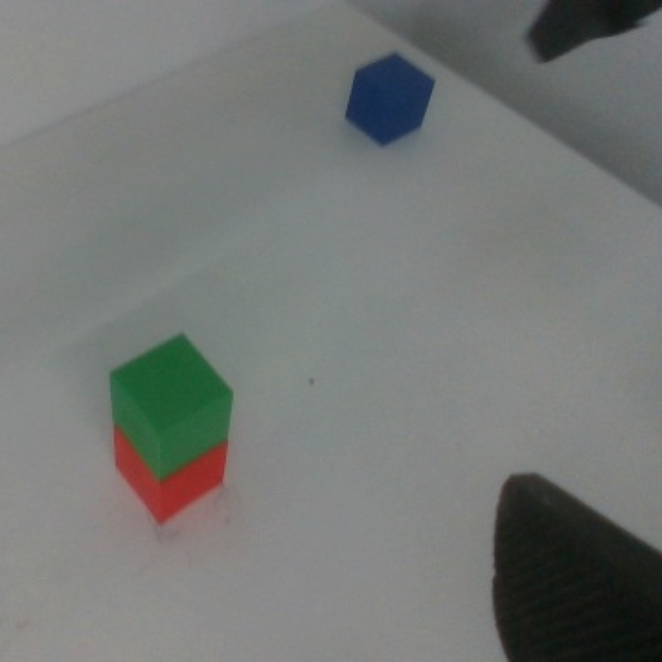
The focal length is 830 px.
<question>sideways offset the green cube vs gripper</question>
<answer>left: 27 millimeters</answer>
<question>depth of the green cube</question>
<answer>452 millimeters</answer>
